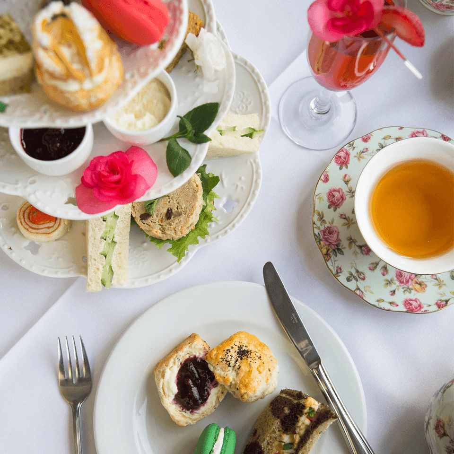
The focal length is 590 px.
Determine the physical width of the scone with black pepper located at (244, 367). Write numbers in words.
Answer:
Five centimetres
Along its longest axis, how long is the green herb sprig located at (190, 134)? Write numbers in words.
Answer:
Five centimetres
Looking at the picture, what's the actual width of the scone located at (188, 382)? Write numbers in words.
Answer:
Five centimetres
